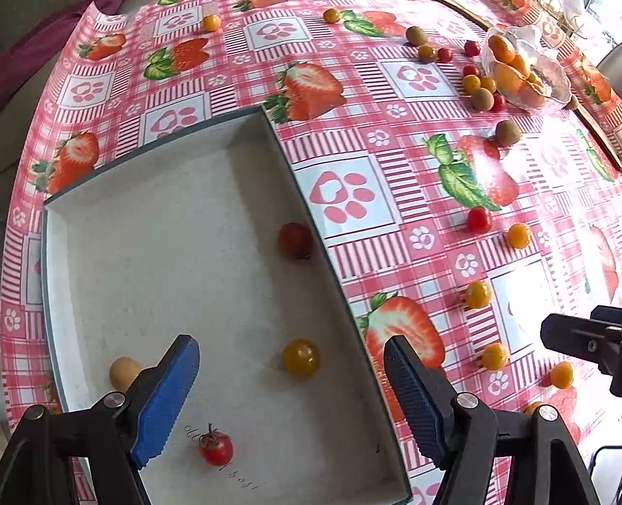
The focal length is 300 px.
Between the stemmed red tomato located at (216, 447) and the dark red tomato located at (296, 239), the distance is 5.7 inches.
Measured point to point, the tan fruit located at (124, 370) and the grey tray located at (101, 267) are 3.6 inches apart.
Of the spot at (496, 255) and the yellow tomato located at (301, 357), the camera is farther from the spot at (496, 255).
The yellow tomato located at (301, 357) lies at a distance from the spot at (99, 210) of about 8.3 inches.
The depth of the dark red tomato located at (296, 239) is 7.7 inches.
